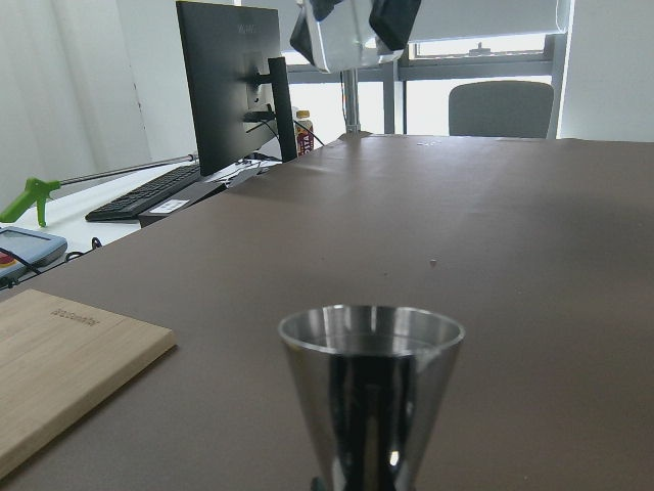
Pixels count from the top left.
closest between the point at (473, 249) and the point at (80, 414): the point at (80, 414)
jigger pixel: (370, 390)
the point at (90, 140) depth estimate: 241.3 cm
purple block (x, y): not in frame
